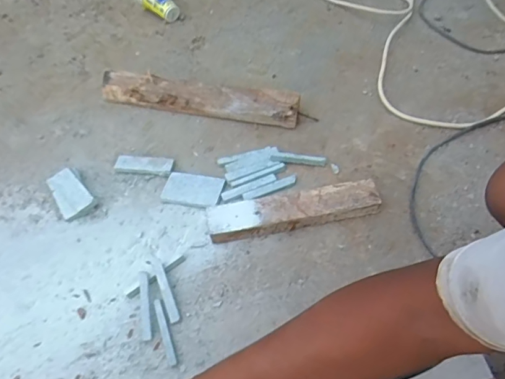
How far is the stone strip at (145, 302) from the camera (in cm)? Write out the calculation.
Endpoints: (144, 271), (146, 341)
True size ~ 10.2 cm
Size in the image = sqrt((146 - 144)**2 + (341 - 271)**2) = 70 px
Focal length ~ 440 px
Distance = focal length * true size / size in the image = 440 * 10.2 / 70 = 64.1 cm
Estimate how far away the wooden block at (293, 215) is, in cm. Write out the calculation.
Endpoints: (207, 226), (378, 193)
True size ~ 28.6 cm
Size in the image = sqrt((378 - 207)**2 + (226 - 193)**2) = 174 px
Distance = focal length * true size / size in the image = 440 * 28.6 / 174 = 72.3 cm
